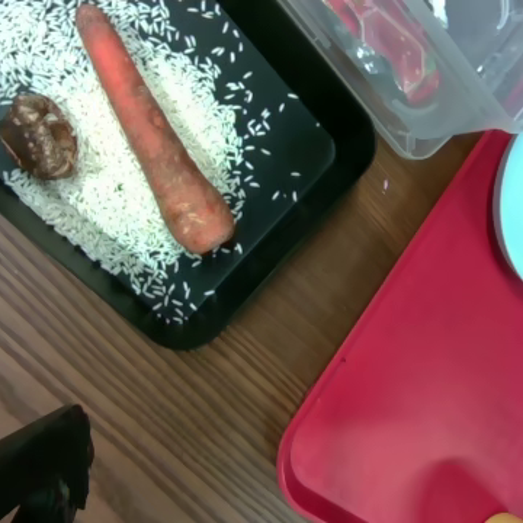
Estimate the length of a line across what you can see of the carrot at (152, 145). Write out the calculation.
Real size ≈ 13.7 cm
Edges: (77, 28), (217, 246)
Size in the image = √((217 - 77)² + (246 - 28)²) = 259 px
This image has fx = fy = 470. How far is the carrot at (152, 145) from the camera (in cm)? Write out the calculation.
Depth = focal length × real size / size in the image = 470 × 13.7 / 259 = 24.9 cm
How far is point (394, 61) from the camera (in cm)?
32.6
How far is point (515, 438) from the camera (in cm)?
41.7
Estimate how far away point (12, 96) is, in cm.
25.0
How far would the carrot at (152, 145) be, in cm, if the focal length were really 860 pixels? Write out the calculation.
Depth = focal length × real size / size in the image = 860 × 13.7 / 259 = 45.5 cm
